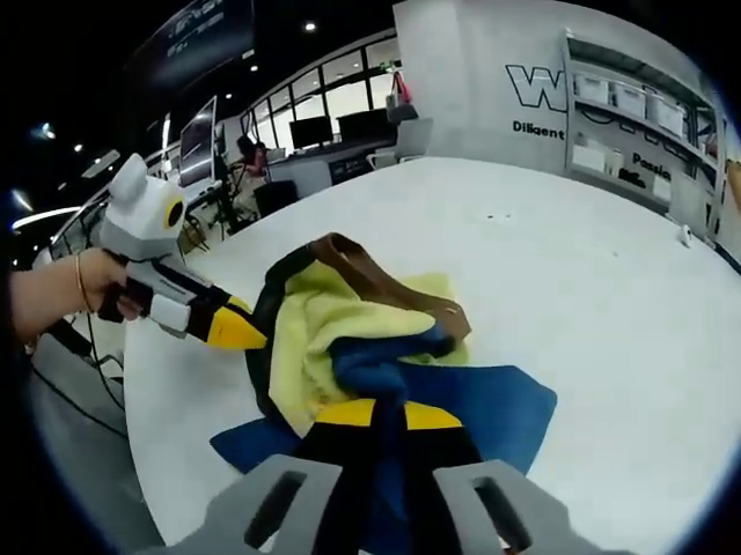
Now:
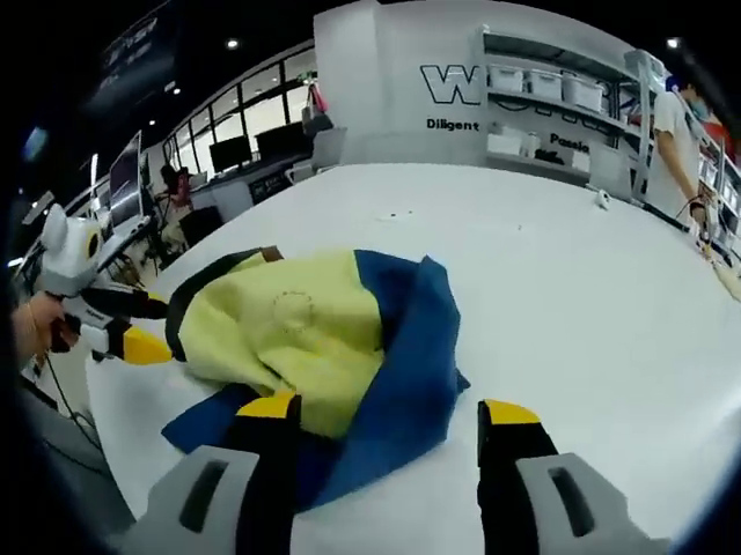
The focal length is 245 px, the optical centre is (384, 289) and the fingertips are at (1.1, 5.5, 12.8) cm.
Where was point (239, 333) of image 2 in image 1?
[315, 329]
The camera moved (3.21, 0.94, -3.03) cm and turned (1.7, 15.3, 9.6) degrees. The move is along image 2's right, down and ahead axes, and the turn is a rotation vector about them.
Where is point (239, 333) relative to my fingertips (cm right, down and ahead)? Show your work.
Same point in image 1: (315, 329)
Lens distortion: too large to triangulate
Depth ≈ 16.4 cm
Right of the camera ≈ -11.4 cm
Down from the camera ≈ 3.4 cm
From the fingertips = (right, down, depth) - fingertips = (-11.4, 3.4, 16.4) - (1.1, 5.5, 12.8) = (-12.5, -2.1, 3.6) cm
Would the fingertips close on that exact spot? no
